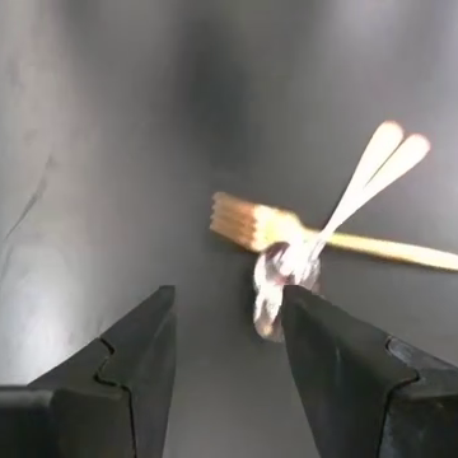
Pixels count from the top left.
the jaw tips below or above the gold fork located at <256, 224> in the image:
below
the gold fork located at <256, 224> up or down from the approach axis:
down
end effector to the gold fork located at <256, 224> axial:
6 inches
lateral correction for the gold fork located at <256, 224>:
right
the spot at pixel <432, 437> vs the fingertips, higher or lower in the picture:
lower
